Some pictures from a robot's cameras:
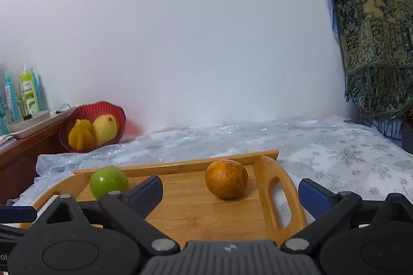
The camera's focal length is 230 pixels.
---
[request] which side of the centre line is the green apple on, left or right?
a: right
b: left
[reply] b: left
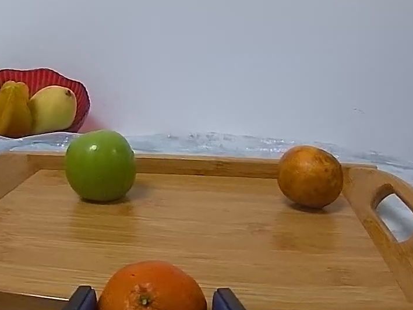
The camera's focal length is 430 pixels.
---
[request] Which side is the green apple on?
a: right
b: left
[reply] b: left
